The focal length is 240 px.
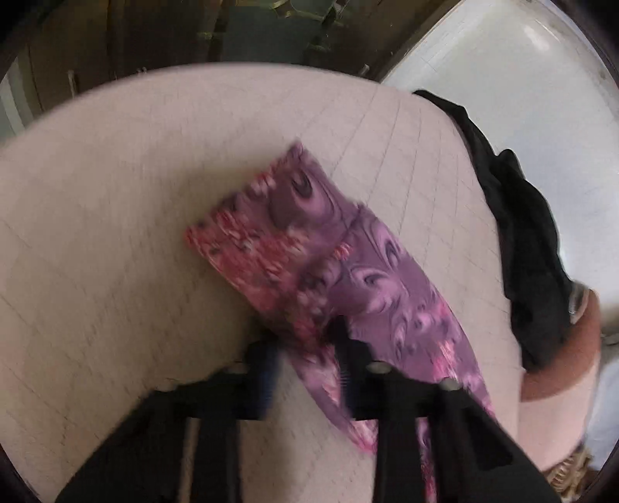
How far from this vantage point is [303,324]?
114mm

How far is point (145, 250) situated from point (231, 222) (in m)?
0.05

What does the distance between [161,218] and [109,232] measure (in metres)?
0.03

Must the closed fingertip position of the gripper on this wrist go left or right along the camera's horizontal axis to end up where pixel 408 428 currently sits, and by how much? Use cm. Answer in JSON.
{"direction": "right", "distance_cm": 2.8}

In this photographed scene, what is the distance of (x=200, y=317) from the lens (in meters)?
0.11

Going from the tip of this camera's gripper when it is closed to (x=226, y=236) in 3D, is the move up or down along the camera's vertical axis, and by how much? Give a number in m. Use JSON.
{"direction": "up", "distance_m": 0.045}

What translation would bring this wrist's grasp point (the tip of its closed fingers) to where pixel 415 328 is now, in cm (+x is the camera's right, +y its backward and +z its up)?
(7.0, -0.9, -1.2)

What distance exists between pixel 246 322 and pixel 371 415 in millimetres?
80

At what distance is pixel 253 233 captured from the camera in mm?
122

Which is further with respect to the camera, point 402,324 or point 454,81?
point 454,81

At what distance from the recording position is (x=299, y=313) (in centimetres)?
11.4

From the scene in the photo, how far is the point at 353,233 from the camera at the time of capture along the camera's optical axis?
0.14 metres

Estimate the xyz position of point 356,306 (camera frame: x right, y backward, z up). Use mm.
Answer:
(26, -123, -27)

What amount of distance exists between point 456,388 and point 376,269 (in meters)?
0.08

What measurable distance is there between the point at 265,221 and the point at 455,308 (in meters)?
0.20

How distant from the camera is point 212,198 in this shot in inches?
5.15

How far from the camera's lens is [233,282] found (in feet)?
0.38

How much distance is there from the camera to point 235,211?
0.12 metres

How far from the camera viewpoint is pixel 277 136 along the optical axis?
166mm

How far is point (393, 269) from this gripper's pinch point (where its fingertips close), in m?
0.06

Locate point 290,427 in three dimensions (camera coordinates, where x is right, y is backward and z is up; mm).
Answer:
(-10, -112, -99)

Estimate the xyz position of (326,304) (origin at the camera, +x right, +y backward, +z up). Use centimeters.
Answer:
(0.9, -11.8, -2.4)

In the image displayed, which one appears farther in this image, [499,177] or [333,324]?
[499,177]

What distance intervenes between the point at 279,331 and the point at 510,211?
1.261 feet
